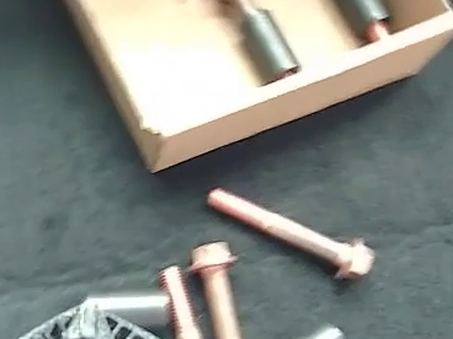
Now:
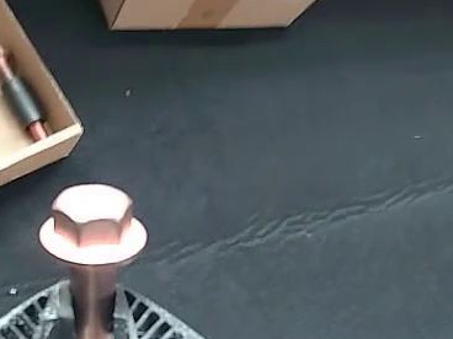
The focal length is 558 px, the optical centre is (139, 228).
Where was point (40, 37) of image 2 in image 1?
out of view
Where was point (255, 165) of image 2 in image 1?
out of view
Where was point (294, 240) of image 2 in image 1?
out of view
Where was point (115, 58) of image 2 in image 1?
out of view
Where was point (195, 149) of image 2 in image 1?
out of view
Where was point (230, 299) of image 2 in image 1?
out of view
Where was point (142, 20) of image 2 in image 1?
out of view
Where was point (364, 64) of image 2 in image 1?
out of view
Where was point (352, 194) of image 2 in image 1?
out of view
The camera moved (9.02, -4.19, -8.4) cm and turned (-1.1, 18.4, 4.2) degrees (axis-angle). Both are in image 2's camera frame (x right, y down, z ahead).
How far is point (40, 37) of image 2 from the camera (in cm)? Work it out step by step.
Same point in image 1: out of view, so can't triangulate
Depth by eye ≈ 43.0 cm
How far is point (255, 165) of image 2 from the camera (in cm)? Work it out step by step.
Same point in image 1: out of view, so can't triangulate
Depth by eye ≈ 47.4 cm
